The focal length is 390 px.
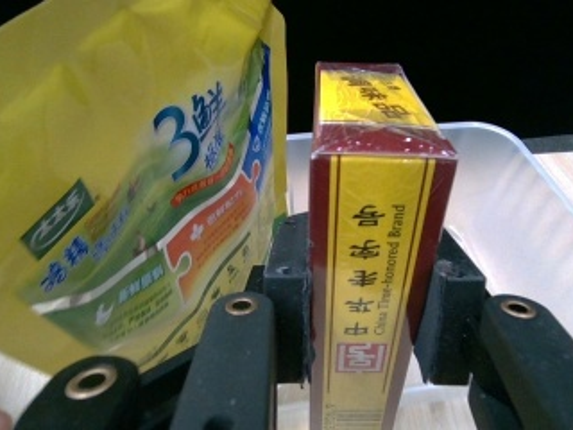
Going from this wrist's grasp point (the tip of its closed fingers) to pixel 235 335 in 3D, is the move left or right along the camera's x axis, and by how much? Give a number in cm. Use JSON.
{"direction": "left", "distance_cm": 2.6}

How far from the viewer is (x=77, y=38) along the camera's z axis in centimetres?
8.6

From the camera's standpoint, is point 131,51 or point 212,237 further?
point 212,237

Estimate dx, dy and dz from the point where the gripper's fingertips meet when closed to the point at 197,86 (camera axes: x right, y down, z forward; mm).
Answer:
(-45, -46, 10)

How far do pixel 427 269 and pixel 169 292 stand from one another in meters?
0.105

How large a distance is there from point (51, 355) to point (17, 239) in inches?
1.52

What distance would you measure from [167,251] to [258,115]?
67 millimetres

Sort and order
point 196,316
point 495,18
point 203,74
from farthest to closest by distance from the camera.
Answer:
point 495,18, point 196,316, point 203,74

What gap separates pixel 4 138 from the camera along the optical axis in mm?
77

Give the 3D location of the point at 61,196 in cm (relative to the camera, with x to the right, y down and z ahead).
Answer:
(-5.1, -0.4, 9.2)

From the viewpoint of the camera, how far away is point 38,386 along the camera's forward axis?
24.2cm

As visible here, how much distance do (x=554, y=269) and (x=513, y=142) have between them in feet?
0.259

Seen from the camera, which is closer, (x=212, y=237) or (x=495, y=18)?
(x=212, y=237)

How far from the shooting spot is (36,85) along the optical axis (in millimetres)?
81

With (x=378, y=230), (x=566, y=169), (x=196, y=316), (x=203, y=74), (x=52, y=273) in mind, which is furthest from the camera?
(x=566, y=169)

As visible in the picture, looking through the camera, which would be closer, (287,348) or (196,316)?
(287,348)

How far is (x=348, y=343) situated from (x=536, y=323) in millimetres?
38

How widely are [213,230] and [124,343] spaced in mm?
52

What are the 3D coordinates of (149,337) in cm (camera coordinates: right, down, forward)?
(-5.0, 4.5, 14.7)

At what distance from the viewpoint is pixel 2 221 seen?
0.081m

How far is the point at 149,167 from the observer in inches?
4.64

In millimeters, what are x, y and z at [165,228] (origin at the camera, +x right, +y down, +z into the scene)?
(-41, 5, 136)

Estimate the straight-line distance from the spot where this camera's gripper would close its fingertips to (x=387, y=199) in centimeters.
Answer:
4.7

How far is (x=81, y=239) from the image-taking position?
0.102 meters

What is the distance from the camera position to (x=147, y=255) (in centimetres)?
13.1

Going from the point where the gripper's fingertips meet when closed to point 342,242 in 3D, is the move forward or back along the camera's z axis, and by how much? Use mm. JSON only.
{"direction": "back", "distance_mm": 41}

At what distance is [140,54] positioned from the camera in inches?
3.97
